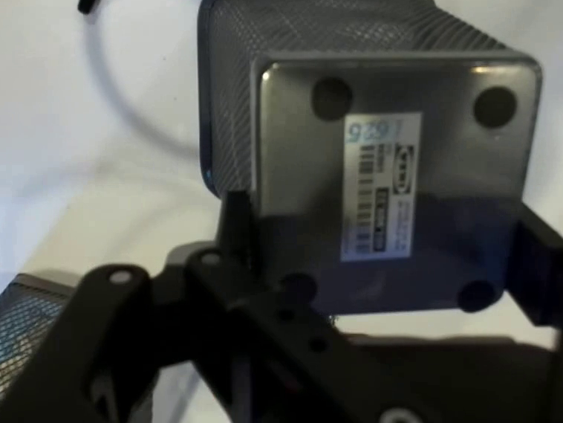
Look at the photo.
Find the true width of the printed label. Answer in mm.
=> 18mm
